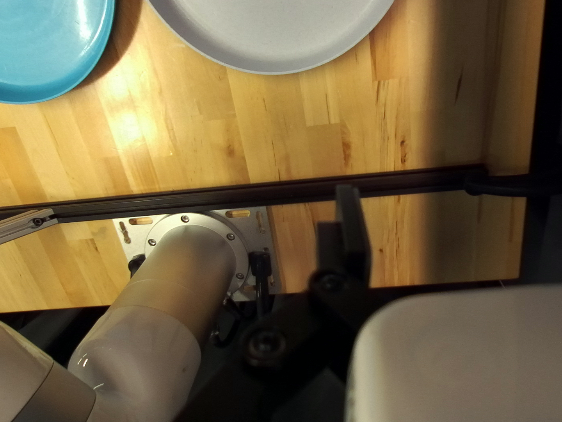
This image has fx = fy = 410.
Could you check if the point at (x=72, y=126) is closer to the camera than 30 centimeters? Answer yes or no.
No.
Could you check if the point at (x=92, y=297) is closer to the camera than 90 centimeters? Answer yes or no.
Yes.
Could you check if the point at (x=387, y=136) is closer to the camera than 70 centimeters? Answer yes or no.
Yes.
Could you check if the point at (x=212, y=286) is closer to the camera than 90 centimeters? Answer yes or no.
Yes.
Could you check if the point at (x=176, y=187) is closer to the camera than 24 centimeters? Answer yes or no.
No.
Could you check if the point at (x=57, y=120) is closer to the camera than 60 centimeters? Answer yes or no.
Yes.
